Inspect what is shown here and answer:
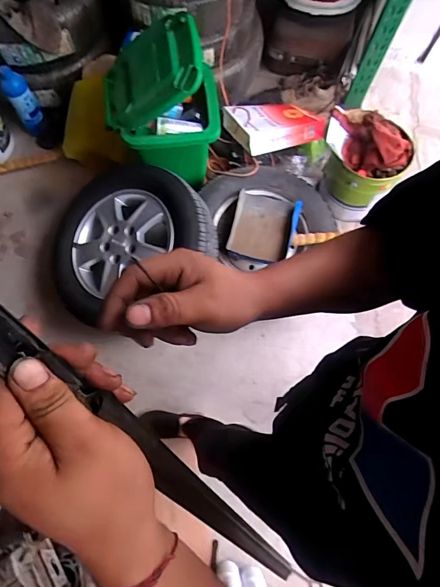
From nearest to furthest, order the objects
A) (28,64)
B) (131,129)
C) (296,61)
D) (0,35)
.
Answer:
1. (131,129)
2. (0,35)
3. (28,64)
4. (296,61)

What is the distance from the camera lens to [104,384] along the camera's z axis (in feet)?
0.837

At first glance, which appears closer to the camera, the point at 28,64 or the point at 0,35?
the point at 0,35

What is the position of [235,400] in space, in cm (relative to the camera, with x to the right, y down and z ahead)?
(6.0, 41.3, 148.2)

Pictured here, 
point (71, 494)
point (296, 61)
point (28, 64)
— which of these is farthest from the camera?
point (296, 61)

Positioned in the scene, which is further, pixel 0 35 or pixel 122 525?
pixel 0 35

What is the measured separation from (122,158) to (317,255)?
5.185 feet

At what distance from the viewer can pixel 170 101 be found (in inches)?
47.03

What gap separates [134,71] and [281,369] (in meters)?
1.200

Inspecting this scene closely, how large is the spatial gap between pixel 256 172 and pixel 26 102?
1.080 meters

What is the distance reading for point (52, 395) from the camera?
209 mm

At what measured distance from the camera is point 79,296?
4.344 feet

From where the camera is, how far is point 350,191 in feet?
5.110

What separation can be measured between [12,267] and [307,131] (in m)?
1.423

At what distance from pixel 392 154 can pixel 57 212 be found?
54.78 inches

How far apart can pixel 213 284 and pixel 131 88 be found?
48.52 inches

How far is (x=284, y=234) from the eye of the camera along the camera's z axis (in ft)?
4.791

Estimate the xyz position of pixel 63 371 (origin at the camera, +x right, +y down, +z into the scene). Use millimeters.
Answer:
(-97, 49, 238)

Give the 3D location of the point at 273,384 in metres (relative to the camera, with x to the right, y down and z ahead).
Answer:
(0.209, 0.354, 1.494)

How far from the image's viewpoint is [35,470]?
191mm

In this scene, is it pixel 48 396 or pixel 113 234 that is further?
pixel 113 234

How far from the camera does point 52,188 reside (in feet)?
5.523

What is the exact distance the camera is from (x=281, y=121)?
1.698m
